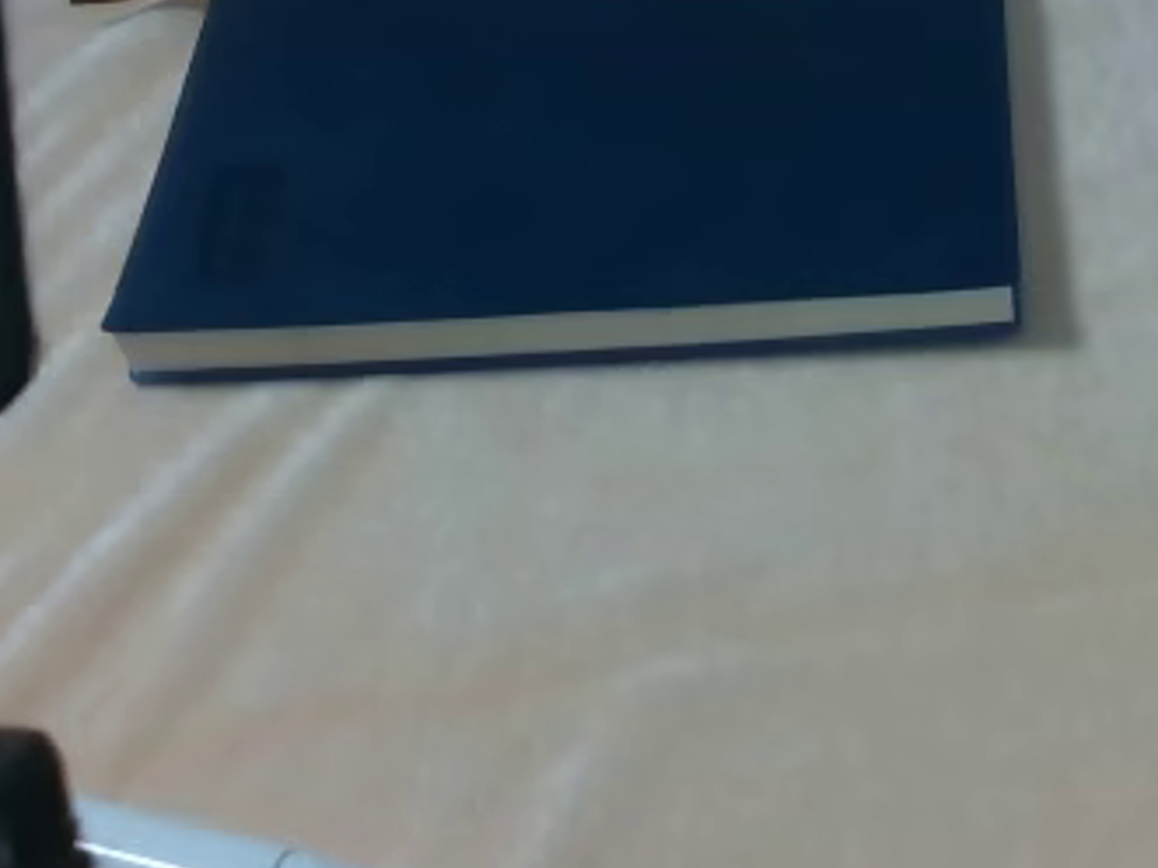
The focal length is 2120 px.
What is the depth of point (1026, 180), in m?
0.52
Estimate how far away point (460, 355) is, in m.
0.49
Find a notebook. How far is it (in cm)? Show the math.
Pixel: (645, 131)
Edge pixels: (163, 157), (1009, 110)
Span in pixels = √((1009 − 163)² + (157 − 110)²) = 847 px
Real span ≈ 20.9 cm
Distance = focal length × real span / span in pixels = 2120 × 20.9 / 847 = 52.3 cm
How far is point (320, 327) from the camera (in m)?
0.48
